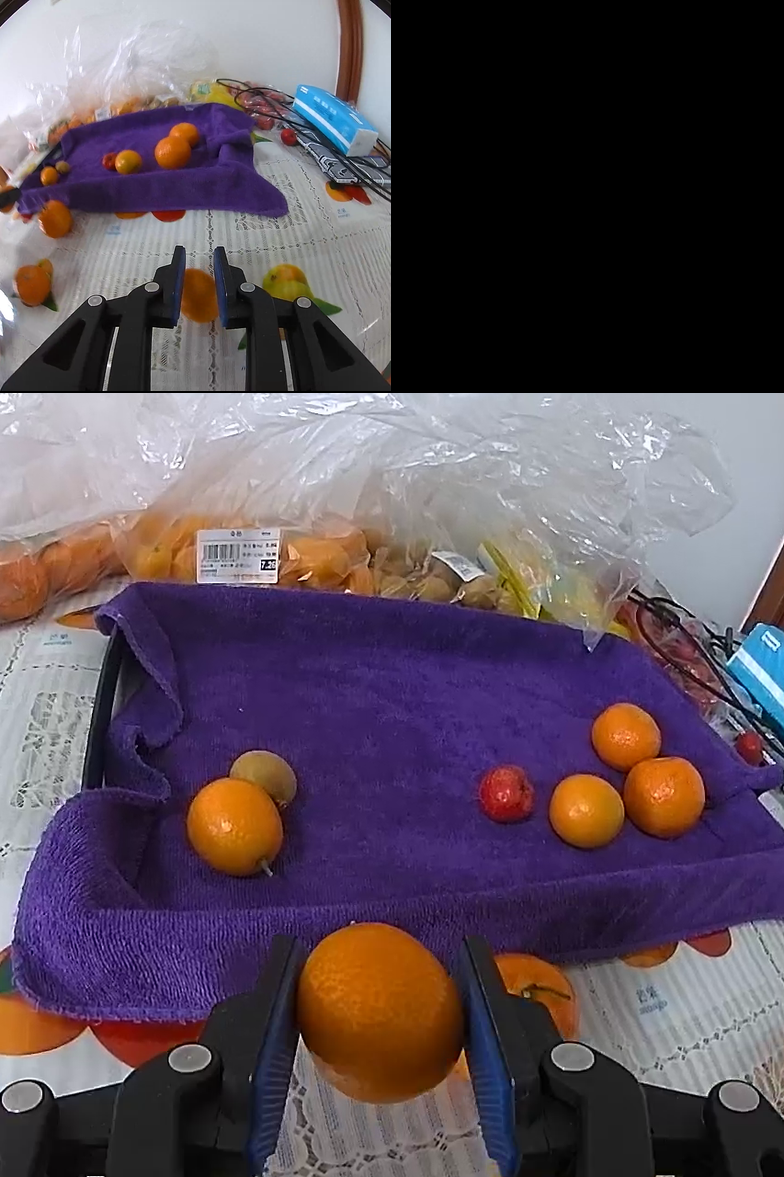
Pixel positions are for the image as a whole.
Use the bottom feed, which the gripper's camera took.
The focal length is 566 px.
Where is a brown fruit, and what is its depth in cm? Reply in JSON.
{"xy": [263, 776], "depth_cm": 20.5}
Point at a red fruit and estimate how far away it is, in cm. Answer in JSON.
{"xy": [508, 795], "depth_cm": 23.7}
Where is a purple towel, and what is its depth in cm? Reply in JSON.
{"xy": [390, 701], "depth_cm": 29.5}
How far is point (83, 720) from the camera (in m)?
0.234
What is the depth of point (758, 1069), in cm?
18.6
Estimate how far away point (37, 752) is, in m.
0.214
